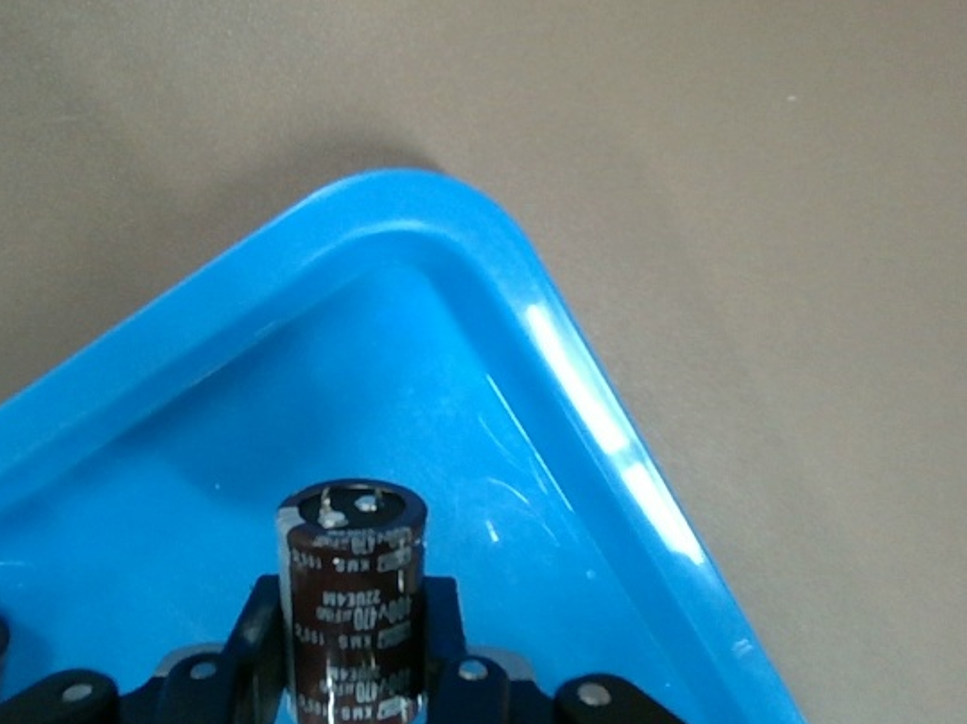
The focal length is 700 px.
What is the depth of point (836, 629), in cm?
22.9
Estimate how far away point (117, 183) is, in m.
0.180
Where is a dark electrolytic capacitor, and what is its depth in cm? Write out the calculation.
Location: (350, 536)
Opposite edges: (286, 613), (422, 613)
Span in the image = 422 − 286 = 136 px
True span ≈ 2.6 cm
Depth = focal length × true span ÷ span in the image = 700 × 2.6 ÷ 136 = 13.4 cm
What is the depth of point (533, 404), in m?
0.188
